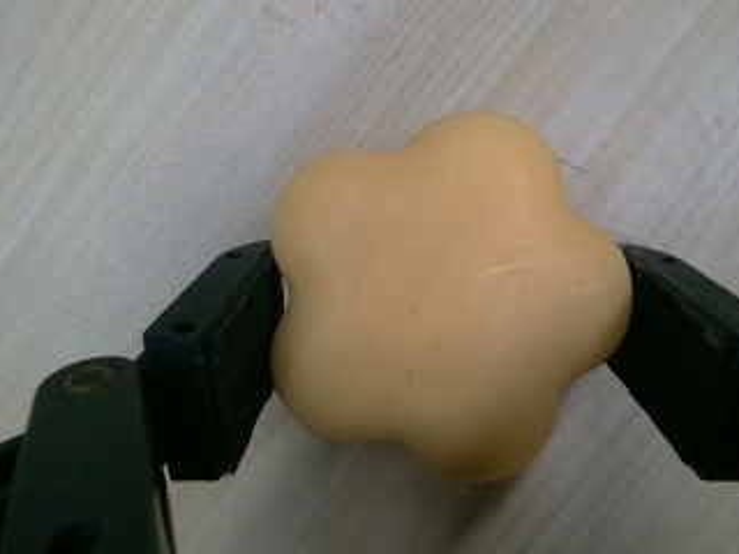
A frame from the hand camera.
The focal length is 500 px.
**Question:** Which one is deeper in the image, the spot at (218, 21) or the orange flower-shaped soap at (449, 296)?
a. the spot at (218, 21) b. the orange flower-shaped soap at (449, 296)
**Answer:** a

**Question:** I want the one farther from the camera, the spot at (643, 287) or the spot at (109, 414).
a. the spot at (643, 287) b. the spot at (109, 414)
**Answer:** a

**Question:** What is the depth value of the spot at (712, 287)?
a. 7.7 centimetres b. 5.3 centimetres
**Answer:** a

